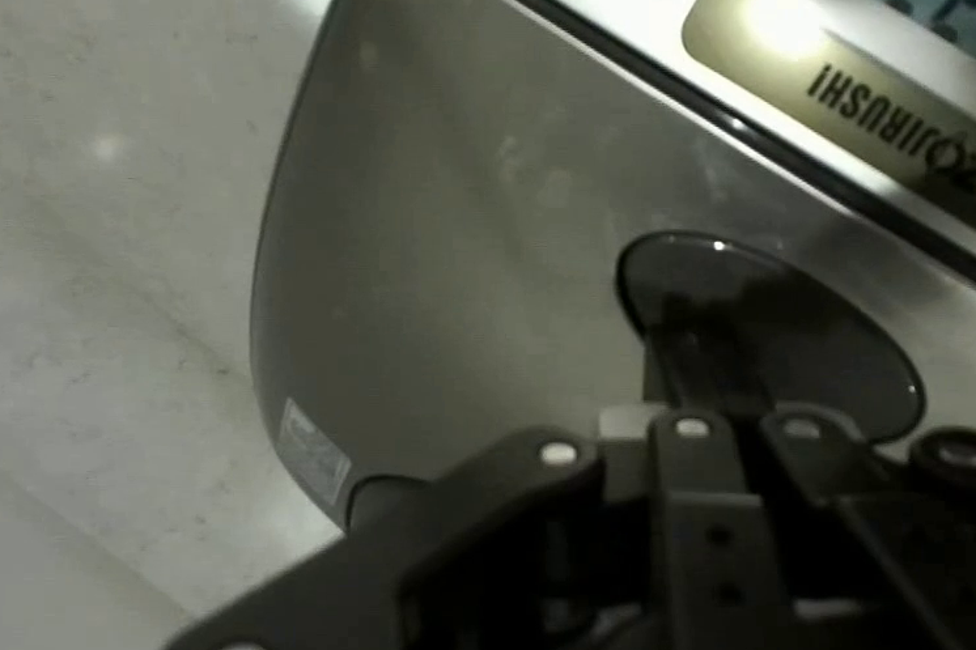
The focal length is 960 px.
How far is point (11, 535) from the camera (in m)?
0.619
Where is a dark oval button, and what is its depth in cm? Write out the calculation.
Pixel: (840, 355)
Opposite edges: (623, 254), (924, 403)
Span in pixels = sqrt((924 - 623)**2 + (403 - 254)**2) = 336 px
Actual span ~ 5.8 cm
Distance = focal length * actual span / span in pixels = 960 * 5.8 / 336 = 16.6 cm
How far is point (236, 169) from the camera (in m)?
0.550
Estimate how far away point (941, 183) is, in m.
0.150
